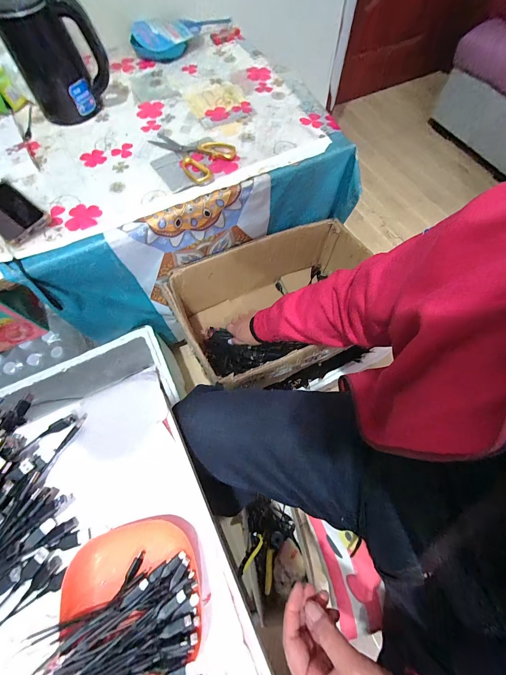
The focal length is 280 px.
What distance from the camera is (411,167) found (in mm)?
1251

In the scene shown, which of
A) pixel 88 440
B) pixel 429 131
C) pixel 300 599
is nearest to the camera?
pixel 300 599

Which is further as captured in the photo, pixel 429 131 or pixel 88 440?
pixel 429 131

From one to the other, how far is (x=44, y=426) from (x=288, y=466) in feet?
1.101

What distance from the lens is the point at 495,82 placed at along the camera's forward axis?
1049 mm

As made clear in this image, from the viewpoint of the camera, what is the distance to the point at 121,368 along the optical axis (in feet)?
2.796

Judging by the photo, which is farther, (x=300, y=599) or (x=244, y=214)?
(x=244, y=214)

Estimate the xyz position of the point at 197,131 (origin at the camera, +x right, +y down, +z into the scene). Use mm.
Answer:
(-115, -426, 583)

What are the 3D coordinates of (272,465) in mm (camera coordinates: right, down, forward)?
(28, 180, 398)

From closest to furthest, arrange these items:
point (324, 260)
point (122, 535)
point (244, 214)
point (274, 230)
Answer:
point (122, 535)
point (244, 214)
point (274, 230)
point (324, 260)

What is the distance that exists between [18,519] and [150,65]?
94.6 centimetres

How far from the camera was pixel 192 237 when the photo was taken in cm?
56.8

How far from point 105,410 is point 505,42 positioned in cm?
174.6

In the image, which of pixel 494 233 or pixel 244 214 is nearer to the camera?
pixel 494 233

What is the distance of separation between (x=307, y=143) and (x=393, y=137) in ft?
3.304

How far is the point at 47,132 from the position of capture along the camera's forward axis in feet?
1.946

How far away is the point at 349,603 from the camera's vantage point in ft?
1.492

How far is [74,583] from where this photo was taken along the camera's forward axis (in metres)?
0.311

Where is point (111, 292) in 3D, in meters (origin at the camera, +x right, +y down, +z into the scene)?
(-0.310, -0.099, 0.619)

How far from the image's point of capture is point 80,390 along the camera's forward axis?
0.837m

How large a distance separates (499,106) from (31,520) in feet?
5.790

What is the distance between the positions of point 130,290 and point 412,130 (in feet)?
4.730

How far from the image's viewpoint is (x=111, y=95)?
644 mm
